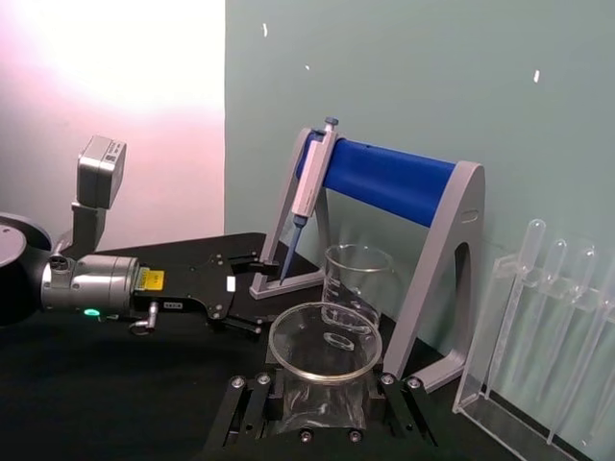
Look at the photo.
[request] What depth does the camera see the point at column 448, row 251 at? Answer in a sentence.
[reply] It's about 37.1 cm away.
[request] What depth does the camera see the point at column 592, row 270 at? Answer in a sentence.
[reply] It's about 31.1 cm away.
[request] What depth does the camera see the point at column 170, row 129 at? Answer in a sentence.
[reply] It's about 99.8 cm away.
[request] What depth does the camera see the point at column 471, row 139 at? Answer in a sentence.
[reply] It's about 44.7 cm away.
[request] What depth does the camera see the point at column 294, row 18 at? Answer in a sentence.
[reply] It's about 71.6 cm away.
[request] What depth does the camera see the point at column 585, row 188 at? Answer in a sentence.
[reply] It's about 35.3 cm away.
